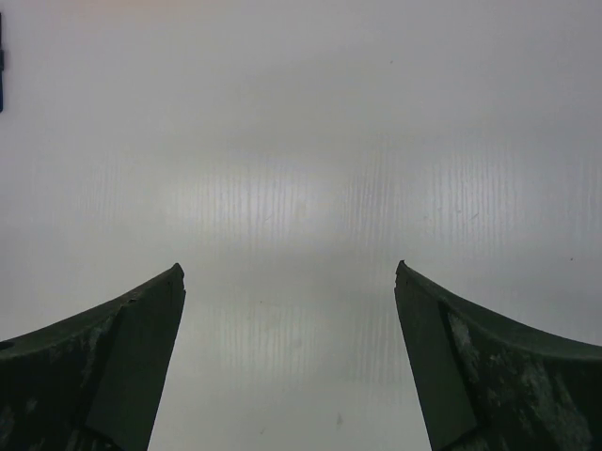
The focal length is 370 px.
Checking: how far is the spot at pixel column 44, row 386 from my camera right now, in centimeters?
6.9 cm
Say the depth of the spot at pixel column 527, row 144. Report lengths in centimeters.
25.0 cm
Report the point-to-point distance between the spot at pixel column 443, row 424 and the spot at pixel column 44, row 386. Report lengths in centimeters.
9.5 cm
Estimate the distance from the camera to the spot at pixel column 443, row 424. Report lengths in centimeters.
9.9 cm
Distance from camera to the spot at pixel column 542, row 150: does it exceed 40 cm?
nope
Estimate the camera's range to the spot at pixel column 175, row 116. Report lengths in centimeters.
31.3 cm
